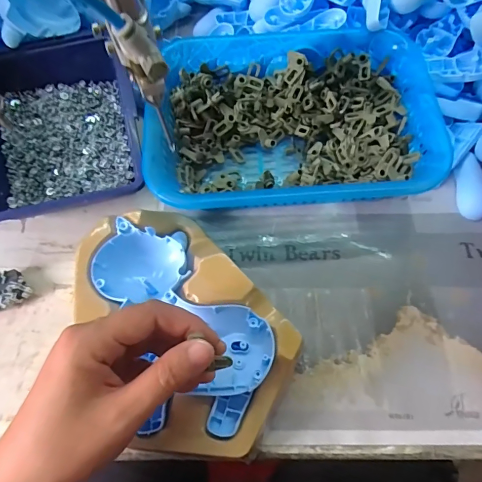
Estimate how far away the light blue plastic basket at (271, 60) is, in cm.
38.8
